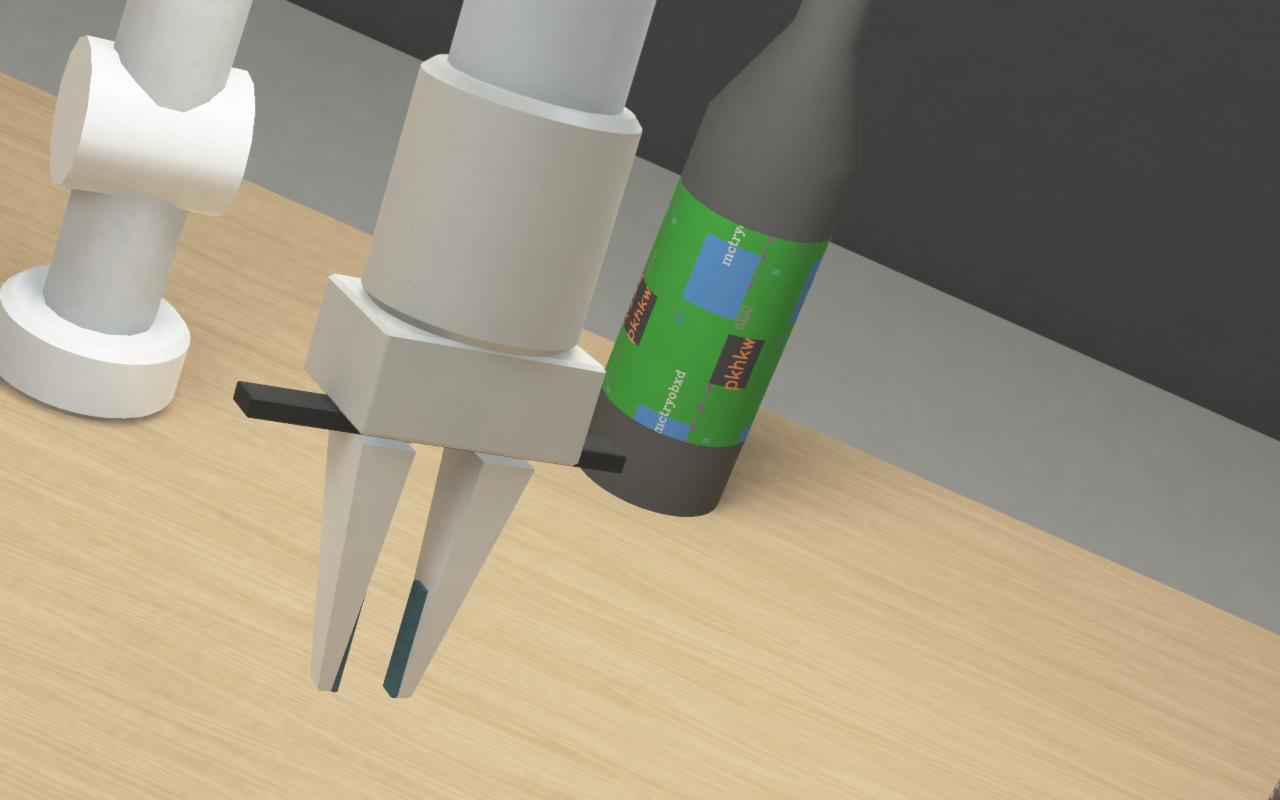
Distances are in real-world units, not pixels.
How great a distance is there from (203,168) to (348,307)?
0.37 meters

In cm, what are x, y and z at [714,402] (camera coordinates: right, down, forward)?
(3.5, 0.1, 115.0)

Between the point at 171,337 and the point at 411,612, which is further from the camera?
the point at 171,337

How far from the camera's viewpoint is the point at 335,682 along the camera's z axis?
27.67 inches

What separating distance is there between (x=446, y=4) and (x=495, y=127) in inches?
127.27

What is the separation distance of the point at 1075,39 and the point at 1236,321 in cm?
48.7

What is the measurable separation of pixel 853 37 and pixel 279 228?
365 millimetres

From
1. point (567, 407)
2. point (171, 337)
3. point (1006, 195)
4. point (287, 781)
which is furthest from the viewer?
point (1006, 195)

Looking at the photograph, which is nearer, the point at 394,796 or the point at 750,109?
the point at 394,796

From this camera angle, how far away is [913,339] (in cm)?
353.4

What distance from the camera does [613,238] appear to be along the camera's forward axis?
136.43 inches

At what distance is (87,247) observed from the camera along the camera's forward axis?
104.2 cm

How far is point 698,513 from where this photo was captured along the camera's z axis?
3.888ft

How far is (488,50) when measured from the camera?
646mm

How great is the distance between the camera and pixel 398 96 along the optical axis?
144.54 inches

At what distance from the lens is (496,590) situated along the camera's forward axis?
3.459 ft

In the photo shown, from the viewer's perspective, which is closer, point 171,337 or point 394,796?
point 394,796

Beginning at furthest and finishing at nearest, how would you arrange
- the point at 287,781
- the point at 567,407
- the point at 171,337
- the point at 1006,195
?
1. the point at 1006,195
2. the point at 171,337
3. the point at 287,781
4. the point at 567,407

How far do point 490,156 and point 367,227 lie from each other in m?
2.57

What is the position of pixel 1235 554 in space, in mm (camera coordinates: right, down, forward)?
(786, 204, 3248)

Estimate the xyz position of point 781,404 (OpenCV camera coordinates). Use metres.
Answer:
(0.181, 0.006, 3.153)

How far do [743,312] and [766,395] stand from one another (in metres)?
2.03

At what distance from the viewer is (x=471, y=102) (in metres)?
0.64
